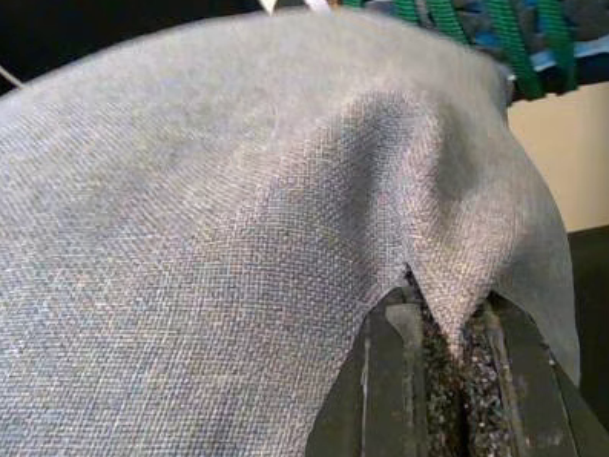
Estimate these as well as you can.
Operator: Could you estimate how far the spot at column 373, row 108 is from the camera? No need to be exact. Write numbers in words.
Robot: Five inches.
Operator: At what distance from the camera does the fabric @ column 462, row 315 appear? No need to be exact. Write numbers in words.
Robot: Three inches.
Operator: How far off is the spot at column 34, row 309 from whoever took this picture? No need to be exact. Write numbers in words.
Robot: Four inches.
